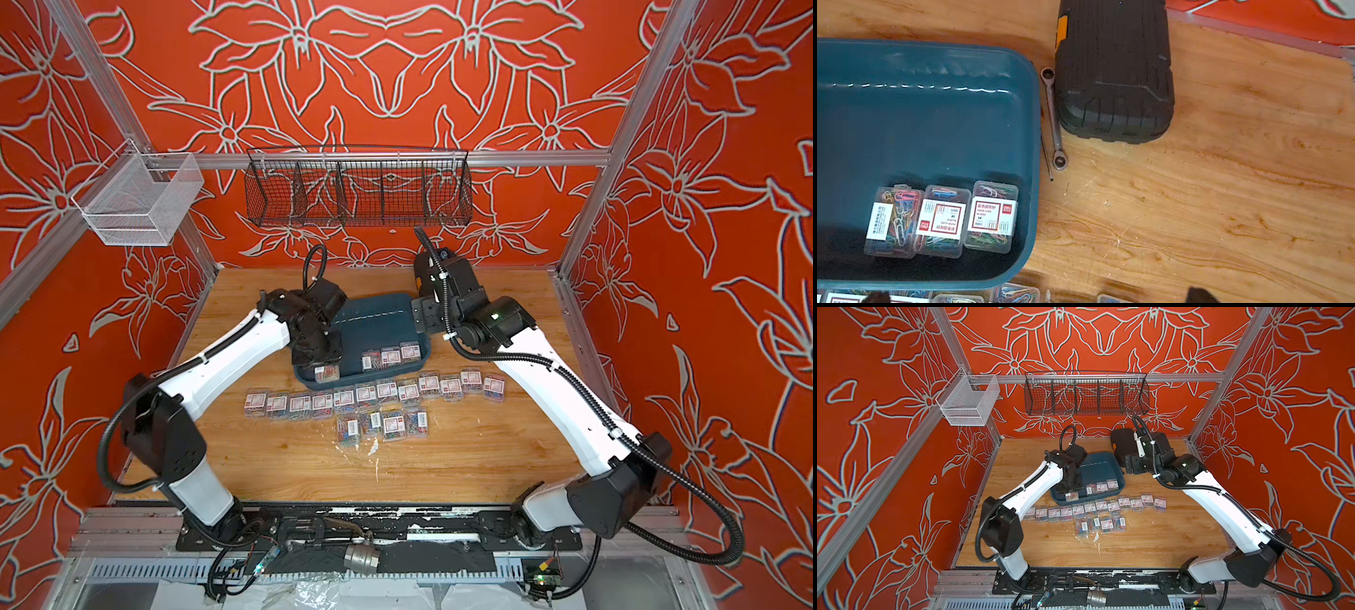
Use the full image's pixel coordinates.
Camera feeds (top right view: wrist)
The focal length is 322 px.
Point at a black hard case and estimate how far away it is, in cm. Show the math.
Pixel: (1114, 53)
Edge pixels: (1056, 49), (1169, 49)
Size in the image = 1169 - 1056 = 113 px
Real size ≈ 14.2 cm
Distance from the camera = focal length × real size / size in the image = 322 × 14.2 / 113 = 40.5 cm
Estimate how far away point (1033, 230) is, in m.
0.31
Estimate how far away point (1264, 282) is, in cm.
37.0
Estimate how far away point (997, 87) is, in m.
0.44
